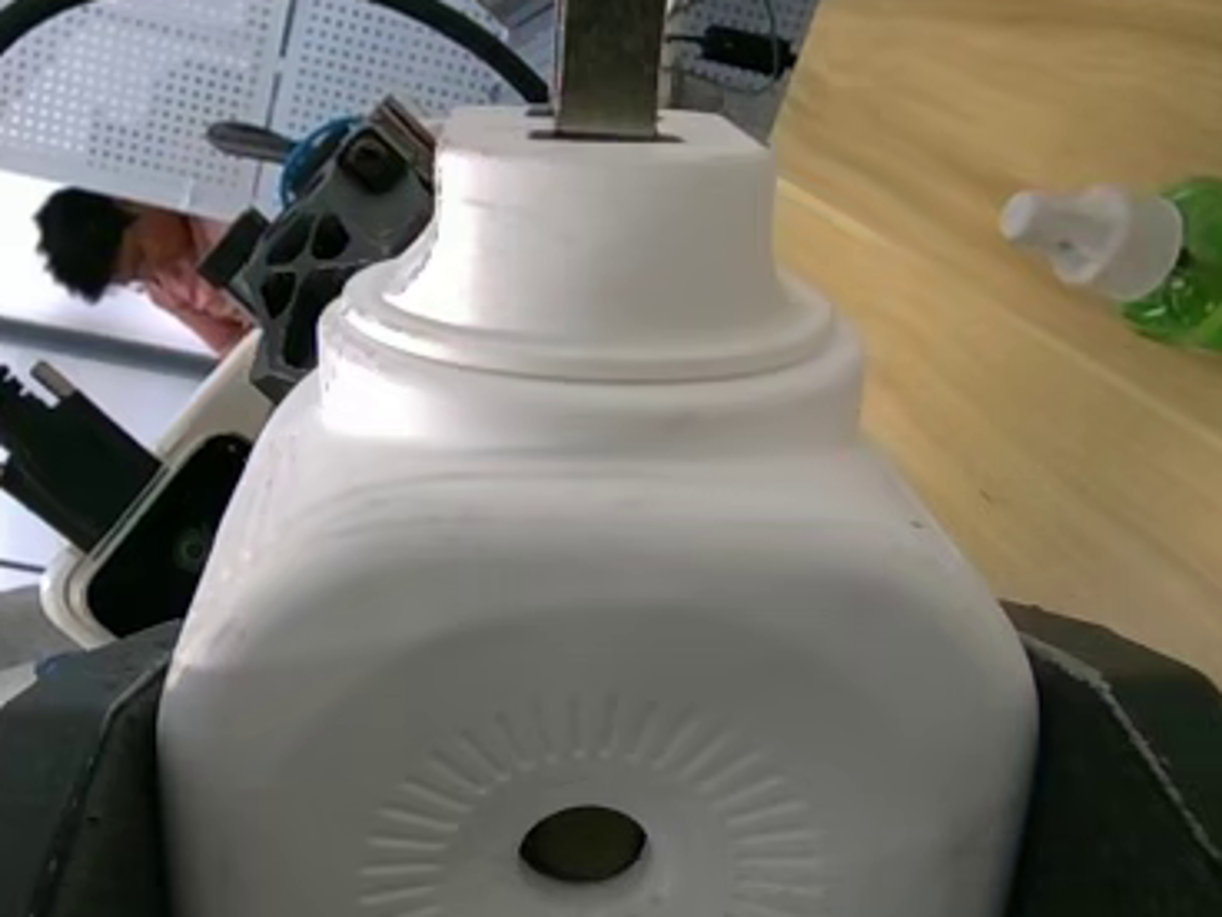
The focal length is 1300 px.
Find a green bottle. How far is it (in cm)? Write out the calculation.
Location: (1207, 264)
Endpoints: (1148, 334), (1169, 189)
Apparent size = sqrt((1169 - 1148)^2 + (334 - 189)^2) = 147 px
Real size: about 3.9 cm
Depth = focal length * real size / apparent size = 1300 * 3.9 / 147 = 34.5 cm
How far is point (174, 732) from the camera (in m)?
0.08
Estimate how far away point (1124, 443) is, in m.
0.39
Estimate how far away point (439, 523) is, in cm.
7.4
